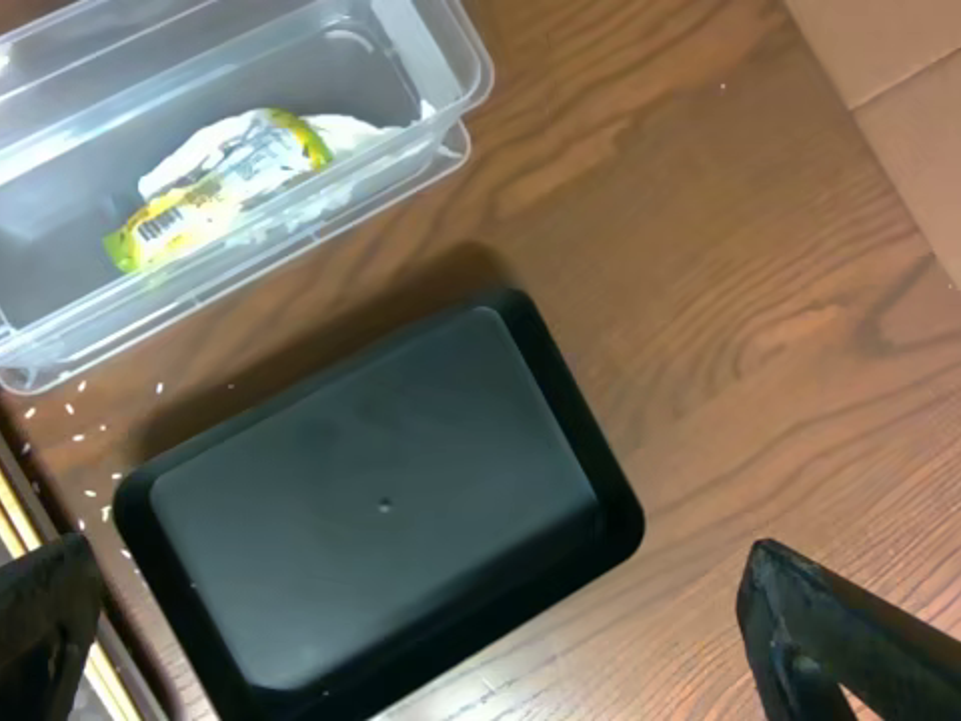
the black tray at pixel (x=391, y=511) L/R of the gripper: left
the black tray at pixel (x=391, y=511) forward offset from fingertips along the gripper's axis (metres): 0.259
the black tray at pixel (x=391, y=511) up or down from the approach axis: down
